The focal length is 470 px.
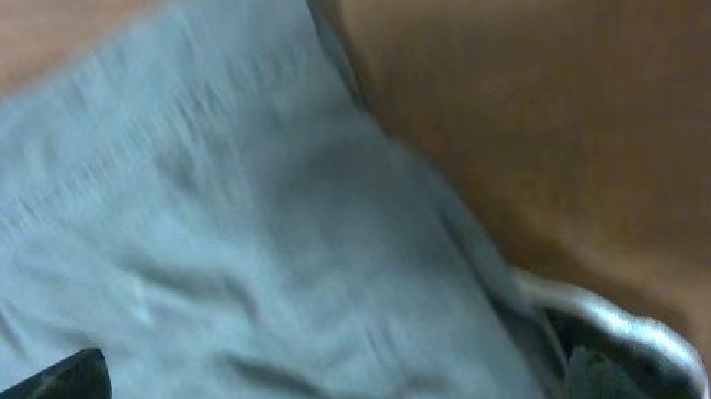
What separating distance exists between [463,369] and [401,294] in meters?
0.034

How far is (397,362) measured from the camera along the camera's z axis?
17.0 centimetres

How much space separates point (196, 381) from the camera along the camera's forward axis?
0.184 meters

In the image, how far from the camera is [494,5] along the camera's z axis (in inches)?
6.63

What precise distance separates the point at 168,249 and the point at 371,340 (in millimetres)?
91

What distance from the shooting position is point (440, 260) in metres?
0.169

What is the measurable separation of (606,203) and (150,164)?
174 millimetres

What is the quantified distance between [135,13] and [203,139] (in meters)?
0.064

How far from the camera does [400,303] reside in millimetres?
171

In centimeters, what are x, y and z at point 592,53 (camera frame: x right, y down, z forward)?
(8.0, -4.9, 16.2)

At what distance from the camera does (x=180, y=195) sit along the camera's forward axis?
18.8 centimetres

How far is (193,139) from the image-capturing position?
188 millimetres

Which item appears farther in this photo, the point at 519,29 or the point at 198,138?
the point at 198,138

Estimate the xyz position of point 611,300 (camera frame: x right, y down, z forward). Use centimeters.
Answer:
(8.5, 3.4, 15.8)

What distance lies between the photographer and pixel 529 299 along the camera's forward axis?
16.2cm

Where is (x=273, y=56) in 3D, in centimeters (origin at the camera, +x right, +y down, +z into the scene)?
(-3.2, -5.6, 18.3)

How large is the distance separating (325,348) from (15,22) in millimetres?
202

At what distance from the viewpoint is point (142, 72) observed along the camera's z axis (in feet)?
0.635

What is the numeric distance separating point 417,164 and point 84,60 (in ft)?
0.498

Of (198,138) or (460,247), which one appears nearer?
(460,247)

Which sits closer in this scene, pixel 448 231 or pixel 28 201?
pixel 448 231
